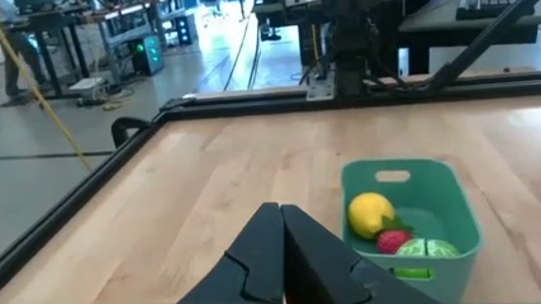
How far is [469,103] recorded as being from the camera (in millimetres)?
687

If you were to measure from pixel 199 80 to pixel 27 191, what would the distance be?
184.9 centimetres

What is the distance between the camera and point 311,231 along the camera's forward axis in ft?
0.292

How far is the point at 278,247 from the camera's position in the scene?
0.263ft

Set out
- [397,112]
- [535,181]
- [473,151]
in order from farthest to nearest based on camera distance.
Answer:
[397,112]
[473,151]
[535,181]

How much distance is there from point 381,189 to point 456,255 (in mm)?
126

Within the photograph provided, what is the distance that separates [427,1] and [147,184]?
110.4 centimetres

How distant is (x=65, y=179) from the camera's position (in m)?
2.437

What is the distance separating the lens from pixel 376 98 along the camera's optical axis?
721mm

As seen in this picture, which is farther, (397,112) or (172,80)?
(172,80)

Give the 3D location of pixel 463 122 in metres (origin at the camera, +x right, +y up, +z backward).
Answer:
(0.284, 0.044, -0.624)

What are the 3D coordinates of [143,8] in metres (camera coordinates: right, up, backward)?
(-1.396, 1.580, -4.427)

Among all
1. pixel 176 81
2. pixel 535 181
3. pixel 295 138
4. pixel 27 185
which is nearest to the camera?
pixel 535 181

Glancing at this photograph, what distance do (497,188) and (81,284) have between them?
0.443 meters

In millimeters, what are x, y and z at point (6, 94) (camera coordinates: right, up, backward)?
(-3022, 662, -4501)

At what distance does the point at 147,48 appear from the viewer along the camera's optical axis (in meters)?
4.421

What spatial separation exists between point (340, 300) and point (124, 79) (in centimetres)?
461.0

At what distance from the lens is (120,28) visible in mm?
4321

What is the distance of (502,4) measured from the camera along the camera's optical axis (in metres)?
0.944

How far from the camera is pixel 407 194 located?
42.3 cm

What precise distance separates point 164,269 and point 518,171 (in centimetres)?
40.6

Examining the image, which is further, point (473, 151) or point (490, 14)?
point (490, 14)

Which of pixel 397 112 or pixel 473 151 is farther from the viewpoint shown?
pixel 397 112
